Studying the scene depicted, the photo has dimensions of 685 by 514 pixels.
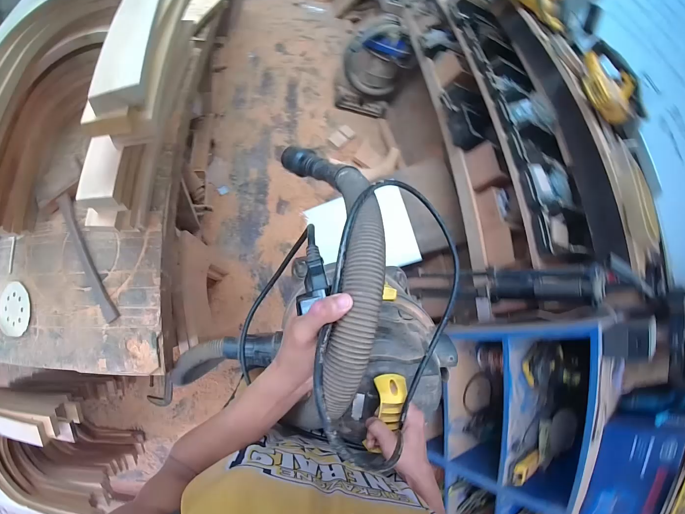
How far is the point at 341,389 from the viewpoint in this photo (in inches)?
10.77

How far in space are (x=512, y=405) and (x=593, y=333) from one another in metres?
0.278

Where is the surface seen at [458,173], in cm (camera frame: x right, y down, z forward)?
(43.0, -31.4, 104.5)

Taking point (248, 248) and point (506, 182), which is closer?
point (506, 182)

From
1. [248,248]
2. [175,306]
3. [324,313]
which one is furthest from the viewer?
[248,248]

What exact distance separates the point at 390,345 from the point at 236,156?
133.8 cm

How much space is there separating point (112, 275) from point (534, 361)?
0.914 m

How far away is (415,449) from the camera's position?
1.060 feet

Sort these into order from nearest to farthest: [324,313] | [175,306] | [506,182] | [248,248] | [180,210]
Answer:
[324,313] < [175,306] < [506,182] < [180,210] < [248,248]

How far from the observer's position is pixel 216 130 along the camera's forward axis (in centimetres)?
137.5

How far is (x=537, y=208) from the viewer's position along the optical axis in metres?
0.690

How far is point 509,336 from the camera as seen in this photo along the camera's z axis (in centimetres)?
59.5

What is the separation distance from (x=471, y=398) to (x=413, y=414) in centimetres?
57.7

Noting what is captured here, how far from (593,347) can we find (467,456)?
58.3 centimetres

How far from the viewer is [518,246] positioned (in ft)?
2.879

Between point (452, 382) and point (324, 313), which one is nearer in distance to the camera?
point (324, 313)

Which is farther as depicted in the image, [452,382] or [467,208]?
[467,208]

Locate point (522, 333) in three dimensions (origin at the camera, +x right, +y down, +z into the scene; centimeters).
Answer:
(40.8, 16.5, 58.3)

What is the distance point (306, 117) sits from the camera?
162.6 cm

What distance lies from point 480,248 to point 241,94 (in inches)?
58.15

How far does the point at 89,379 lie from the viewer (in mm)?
691

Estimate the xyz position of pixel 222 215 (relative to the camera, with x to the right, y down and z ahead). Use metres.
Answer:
(-0.557, -0.202, 1.343)

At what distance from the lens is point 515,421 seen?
558 mm
